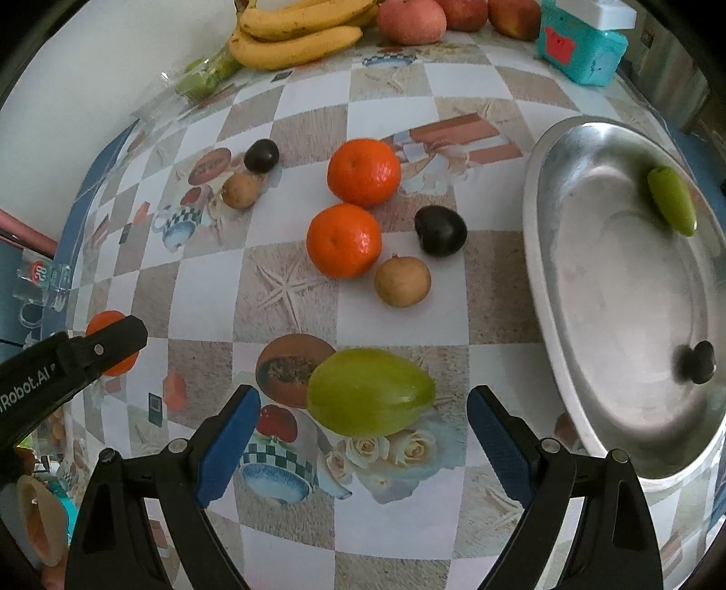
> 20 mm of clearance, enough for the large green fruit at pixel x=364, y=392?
no
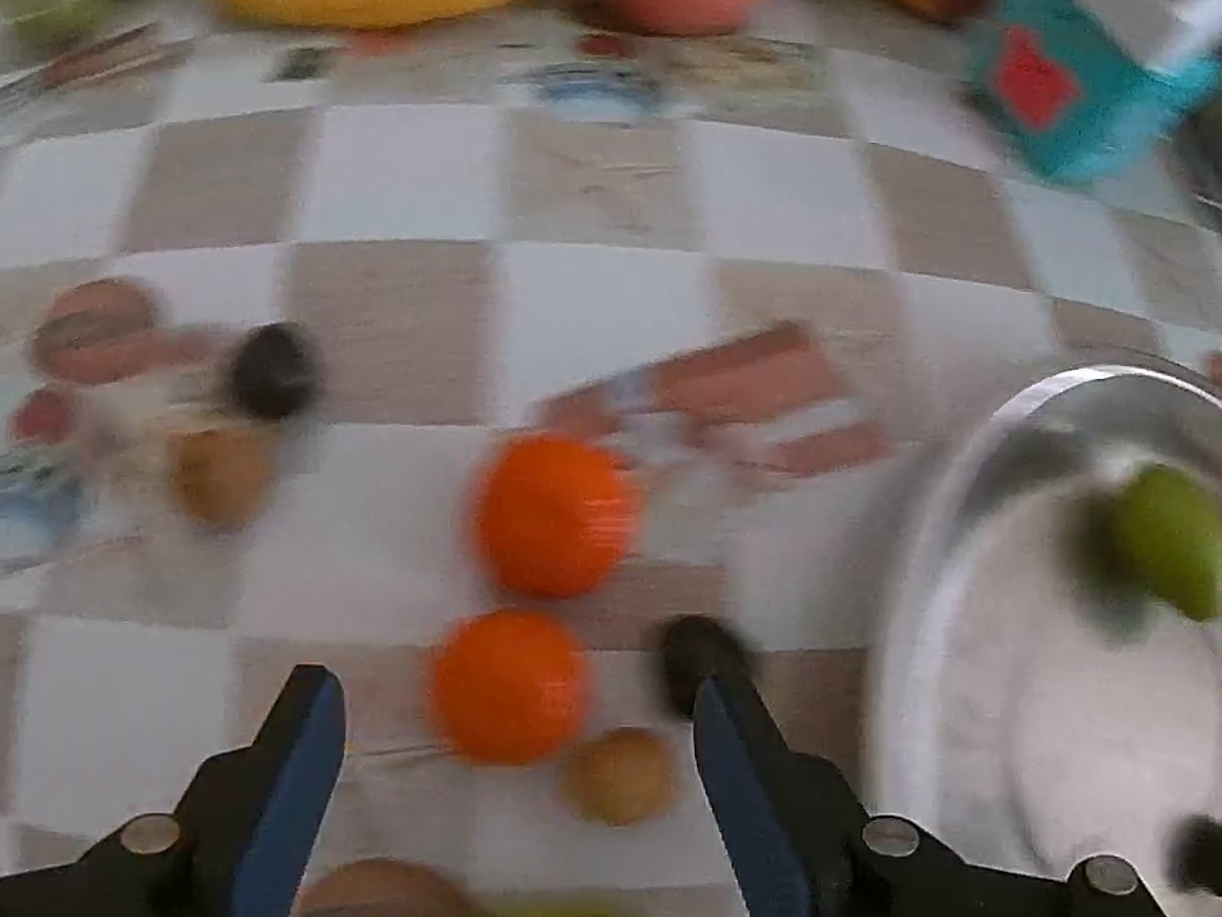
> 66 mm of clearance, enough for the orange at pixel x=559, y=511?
yes
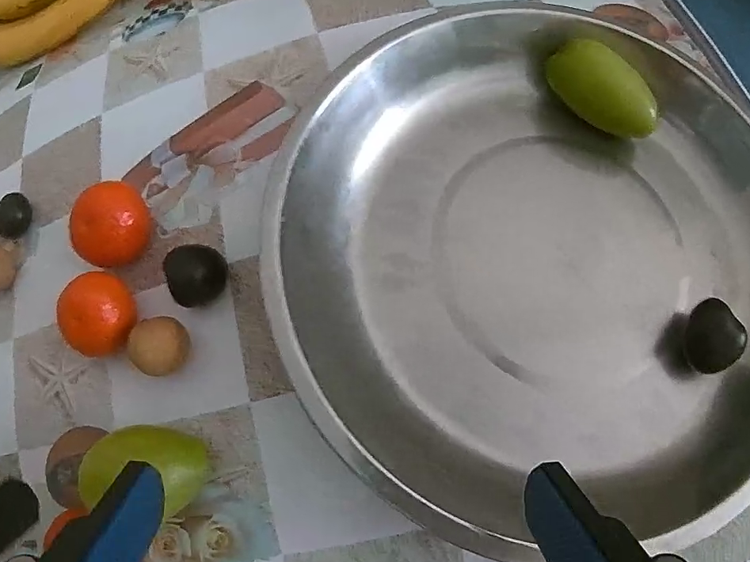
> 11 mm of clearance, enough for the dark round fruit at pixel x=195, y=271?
no
